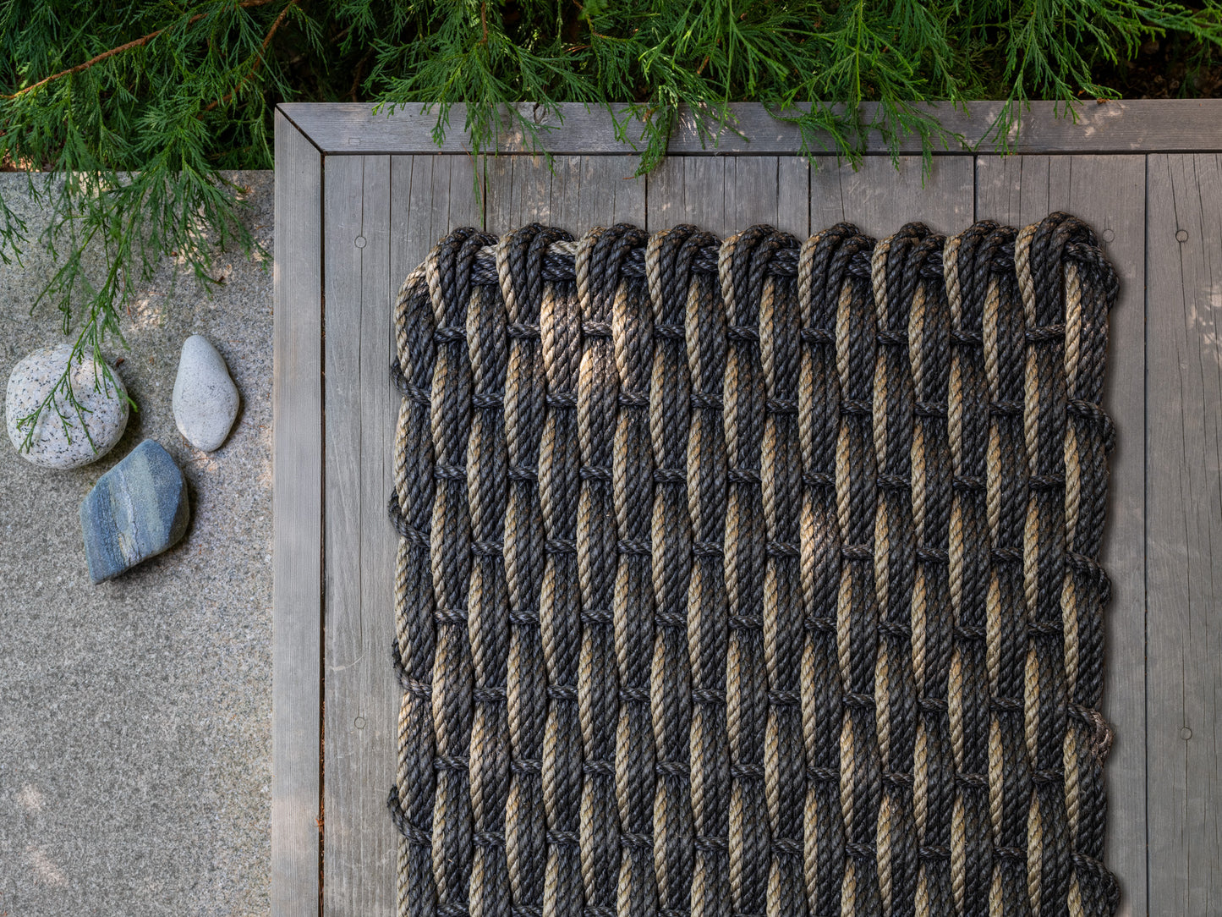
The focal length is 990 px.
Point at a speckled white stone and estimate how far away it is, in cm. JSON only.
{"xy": [203, 395], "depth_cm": 95.0}
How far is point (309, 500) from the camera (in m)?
0.851
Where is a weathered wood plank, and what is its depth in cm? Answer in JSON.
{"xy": [730, 194], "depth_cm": 83.9}
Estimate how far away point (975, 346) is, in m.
0.821
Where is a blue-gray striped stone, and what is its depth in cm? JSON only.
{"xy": [134, 511], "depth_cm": 94.4}
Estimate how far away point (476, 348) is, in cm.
82.0
